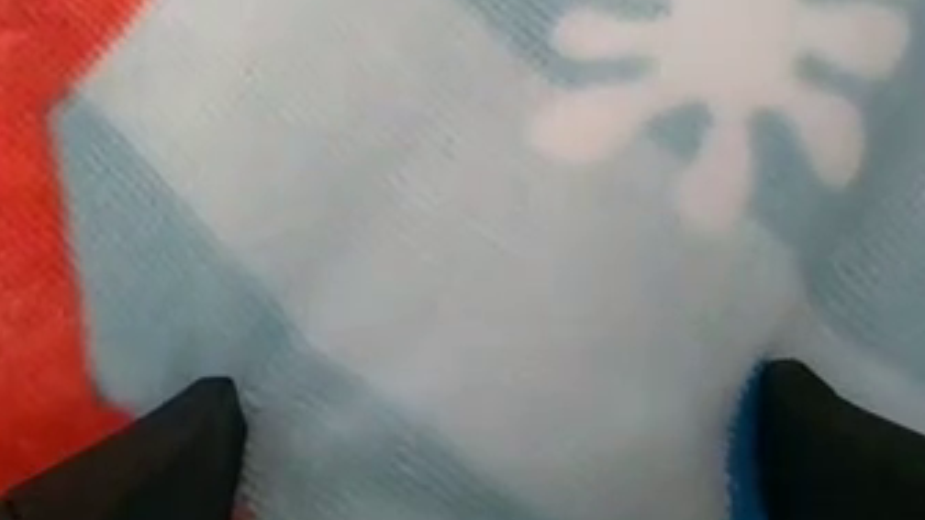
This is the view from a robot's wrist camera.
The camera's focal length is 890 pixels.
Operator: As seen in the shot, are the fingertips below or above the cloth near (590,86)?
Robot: below
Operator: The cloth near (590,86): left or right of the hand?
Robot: right
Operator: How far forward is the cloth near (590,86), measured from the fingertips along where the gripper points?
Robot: 1.5 cm
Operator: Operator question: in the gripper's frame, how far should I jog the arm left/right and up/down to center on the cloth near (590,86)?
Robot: right by 1.1 cm and up by 4.0 cm
